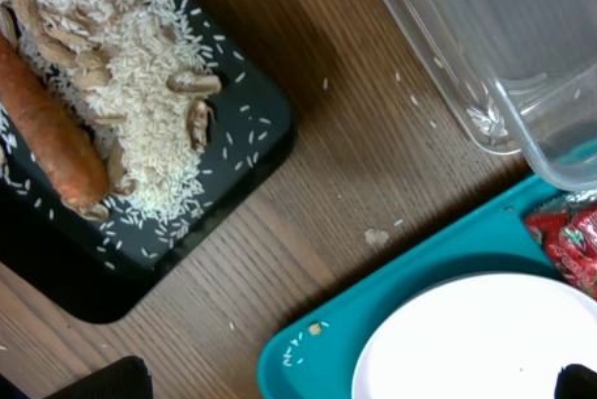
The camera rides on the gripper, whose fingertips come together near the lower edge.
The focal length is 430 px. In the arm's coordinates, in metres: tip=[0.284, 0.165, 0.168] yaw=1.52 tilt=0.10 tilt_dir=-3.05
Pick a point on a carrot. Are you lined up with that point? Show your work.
Carrot: pixel (58, 141)
Going straight down, the gripper lands at: (357, 185)
Offset right in the image: about -0.160 m
Offset up in the image: about 0.029 m
Image right, in the arm's axes = (cos(yaw), sin(yaw)) = (cos(1.52), sin(1.52)) = (0.051, 0.999)
Image up, in the arm's axes = (-sin(yaw), cos(yaw)) = (-0.999, 0.051)
Move = offset right * image right + offset up * image up = -0.160 * (0.051, 0.999) + 0.029 * (-0.999, 0.051) = (-0.037, -0.158) m
New position = tip + move = (0.284, 0.165) + (-0.037, -0.158) = (0.247, 0.007) m
Length of the move = sqrt((-0.037)^2 + (-0.158)^2) = 0.162 m
Lined up (within 0.02 m)? 0.162 >= 0.02, so no
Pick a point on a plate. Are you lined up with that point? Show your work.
Plate: pixel (464, 357)
Going straight down, the gripper lands at: (357, 185)
Offset right in the image: about 0.076 m
Offset up in the image: about -0.120 m
Image right, in the arm's axes = (cos(yaw), sin(yaw)) = (cos(1.52), sin(1.52)) = (0.051, 0.999)
Image up, in the arm's axes = (-sin(yaw), cos(yaw)) = (-0.999, 0.051)
Move = offset right * image right + offset up * image up = 0.076 * (0.051, 0.999) + (-0.120) * (-0.999, 0.051) = (0.124, 0.070) m
New position = tip + move = (0.284, 0.165) + (0.124, 0.070) = (0.408, 0.235) m
Length of the move = sqrt(0.124^2 + 0.070^2) = 0.142 m
Lined up (within 0.02 m)? 0.142 >= 0.02, so no
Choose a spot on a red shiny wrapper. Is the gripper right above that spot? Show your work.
Red shiny wrapper: pixel (595, 249)
Going straight down, the gripper lands at: (357, 185)
Offset right in the image: about 0.134 m
Offset up in the image: about -0.026 m
Image right, in the arm's axes = (cos(yaw), sin(yaw)) = (cos(1.52), sin(1.52)) = (0.051, 0.999)
Image up, in the arm's axes = (-sin(yaw), cos(yaw)) = (-0.999, 0.051)
Move = offset right * image right + offset up * image up = 0.134 * (0.051, 0.999) + (-0.026) * (-0.999, 0.051) = (0.033, 0.133) m
New position = tip + move = (0.284, 0.165) + (0.033, 0.133) = (0.317, 0.298) m
Length of the move = sqrt(0.033^2 + 0.133^2) = 0.137 m
Lined up (within 0.02 m)? 0.137 >= 0.02, so no
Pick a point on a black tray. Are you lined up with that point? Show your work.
Black tray: pixel (46, 246)
Going straight down, the gripper lands at: (357, 185)
Offset right in the image: about -0.197 m
Offset up in the image: about -0.041 m
Image right, in the arm's axes = (cos(yaw), sin(yaw)) = (cos(1.52), sin(1.52)) = (0.051, 0.999)
Image up, in the arm's axes = (-sin(yaw), cos(yaw)) = (-0.999, 0.051)
Move = offset right * image right + offset up * image up = -0.197 * (0.051, 0.999) + (-0.041) * (-0.999, 0.051) = (0.031, -0.199) m
New position = tip + move = (0.284, 0.165) + (0.031, -0.199) = (0.315, -0.034) m
Length of the move = sqrt(0.031^2 + (-0.199)^2) = 0.201 m
Lined up (within 0.02 m)? 0.201 >= 0.02, so no
